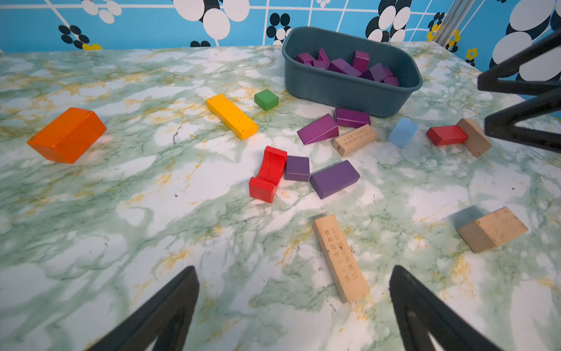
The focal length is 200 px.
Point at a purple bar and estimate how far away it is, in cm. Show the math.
Position in the image: (332, 179)
Edge pixels: (329, 167), (340, 190)
Span in pixels = √((340 − 329)² + (190 − 167)²) = 25 px
Physical span ≈ 3.2 cm
Depth = focal length × physical span ÷ span in pixels = 200 × 3.2 ÷ 25 = 25.6 cm
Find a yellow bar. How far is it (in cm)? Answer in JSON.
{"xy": [223, 107], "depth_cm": 30.3}
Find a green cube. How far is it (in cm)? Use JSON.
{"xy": [266, 99], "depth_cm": 33.1}
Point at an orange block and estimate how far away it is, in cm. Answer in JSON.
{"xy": [63, 140], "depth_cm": 21.9}
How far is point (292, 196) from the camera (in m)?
0.25
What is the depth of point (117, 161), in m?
0.24
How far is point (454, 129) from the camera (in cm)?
34.9
